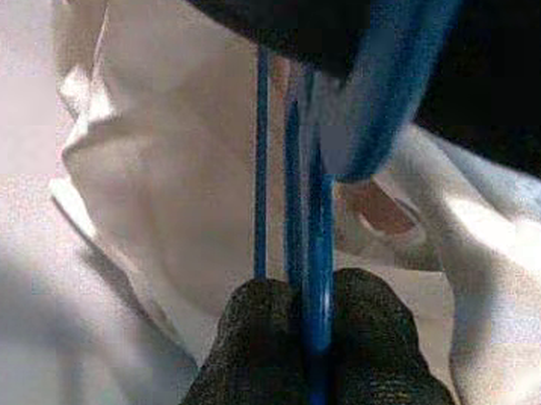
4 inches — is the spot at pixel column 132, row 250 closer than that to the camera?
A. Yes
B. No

B

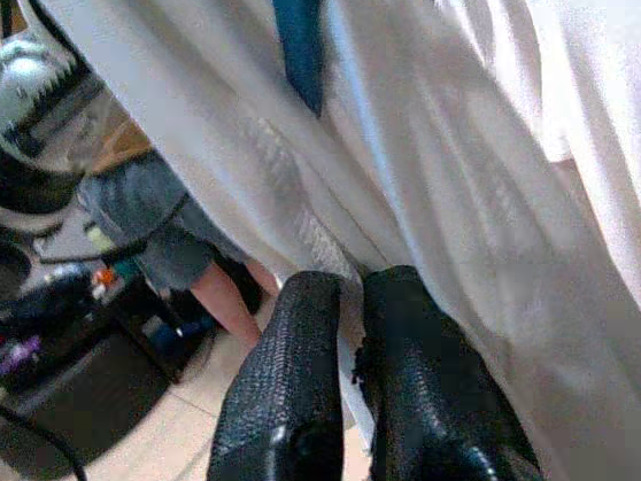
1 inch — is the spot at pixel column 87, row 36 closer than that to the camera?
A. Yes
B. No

B

